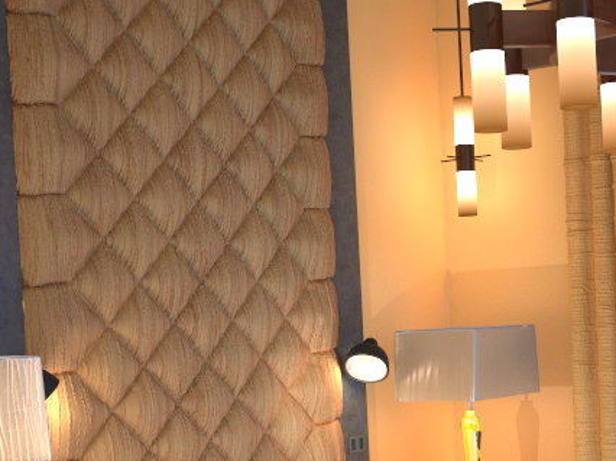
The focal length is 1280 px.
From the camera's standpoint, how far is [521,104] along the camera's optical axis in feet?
11.7

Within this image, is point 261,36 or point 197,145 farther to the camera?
point 261,36

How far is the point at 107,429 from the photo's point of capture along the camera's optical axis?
4.42m

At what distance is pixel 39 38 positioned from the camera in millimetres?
4348

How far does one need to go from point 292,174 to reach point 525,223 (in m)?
1.21

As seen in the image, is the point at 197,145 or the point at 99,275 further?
the point at 197,145

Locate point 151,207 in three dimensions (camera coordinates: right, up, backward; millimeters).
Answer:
(-547, 76, -4651)

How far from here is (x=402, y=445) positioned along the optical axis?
5727 mm

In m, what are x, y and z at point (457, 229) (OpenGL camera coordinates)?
(0.70, 0.01, -6.04)

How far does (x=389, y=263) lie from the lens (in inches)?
227

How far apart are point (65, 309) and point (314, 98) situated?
1.51m

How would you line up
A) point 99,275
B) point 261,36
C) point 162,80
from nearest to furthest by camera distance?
1. point 99,275
2. point 162,80
3. point 261,36

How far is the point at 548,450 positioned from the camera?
5668mm

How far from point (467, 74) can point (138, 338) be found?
7.49 feet

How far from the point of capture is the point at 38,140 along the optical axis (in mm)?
4308

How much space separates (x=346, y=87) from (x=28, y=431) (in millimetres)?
2467

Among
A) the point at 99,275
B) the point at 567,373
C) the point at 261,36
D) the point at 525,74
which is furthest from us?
the point at 567,373

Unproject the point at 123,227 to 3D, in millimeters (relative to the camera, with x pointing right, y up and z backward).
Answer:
(-629, 5, -4551)

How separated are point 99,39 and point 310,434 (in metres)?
1.75

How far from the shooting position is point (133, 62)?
4.63m

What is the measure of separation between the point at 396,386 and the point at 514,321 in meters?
0.76

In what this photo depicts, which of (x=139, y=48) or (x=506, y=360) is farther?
(x=506, y=360)

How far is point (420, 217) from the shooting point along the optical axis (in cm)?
596
